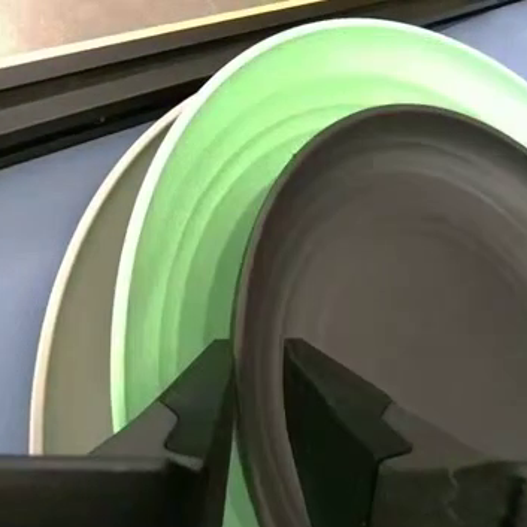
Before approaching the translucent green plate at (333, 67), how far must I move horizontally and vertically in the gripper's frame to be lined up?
Right 3.2 cm; up 6.5 cm

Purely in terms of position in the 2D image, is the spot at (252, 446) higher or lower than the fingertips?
Lower

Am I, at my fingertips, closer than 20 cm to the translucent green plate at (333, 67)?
Yes

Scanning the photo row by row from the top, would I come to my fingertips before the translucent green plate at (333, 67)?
No

